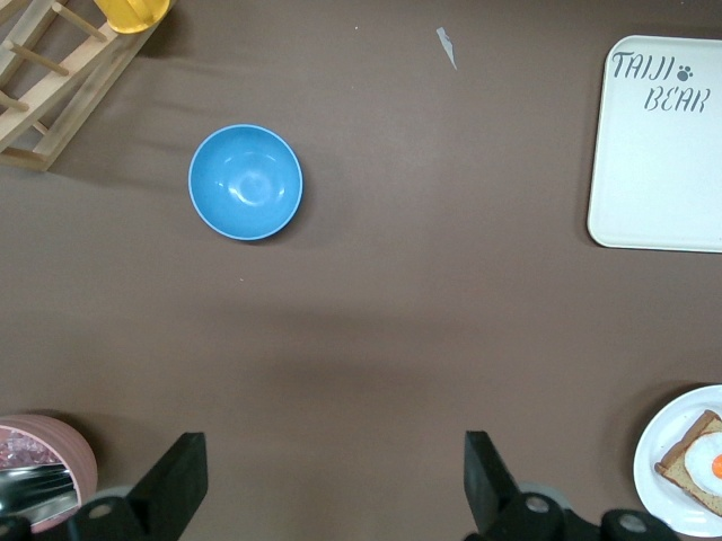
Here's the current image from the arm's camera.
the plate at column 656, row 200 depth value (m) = 0.568
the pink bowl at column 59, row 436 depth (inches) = 20.9
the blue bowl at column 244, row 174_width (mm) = 133
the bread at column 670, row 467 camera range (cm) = 58.2
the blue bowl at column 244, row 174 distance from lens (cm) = 54.8
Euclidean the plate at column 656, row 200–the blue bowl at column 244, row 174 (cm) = 53.4
